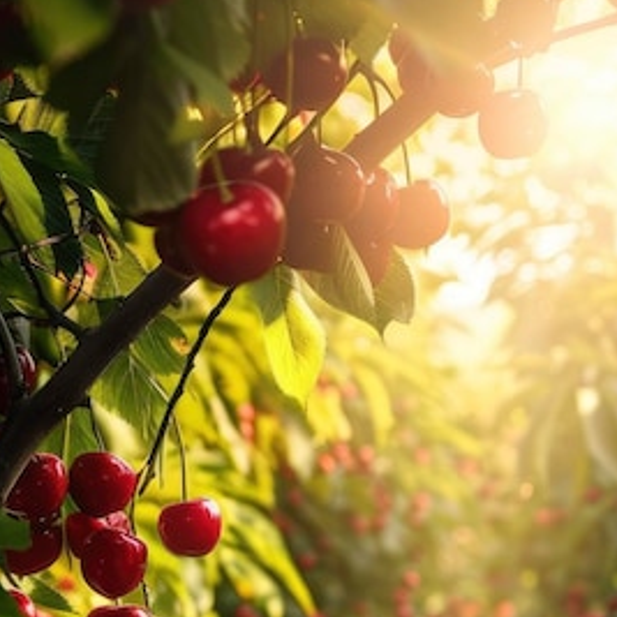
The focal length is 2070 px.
Is the cherry at [232, 232] less than 70 cm from the camera? Answer in JSON.

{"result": true}

Need depth of the surface at [58, 35] from the camera. [centimetres] Roughly is fine. Answer in JSON.

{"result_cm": 42}

What distance is the surface at [225, 246] from the camera at? [centimetres] Roughly is fine. Answer in JSON.

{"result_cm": 46}

checking depth order, the surface at [296, 329] or the surface at [437, 40] nearer the camera? Answer in JSON.

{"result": "surface at [437, 40]"}

Measure how far the cherry at [232, 232] and the surface at [437, 40] are from each other. [centimetres] Roughly is fine. Answer in JSON.

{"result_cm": 6}

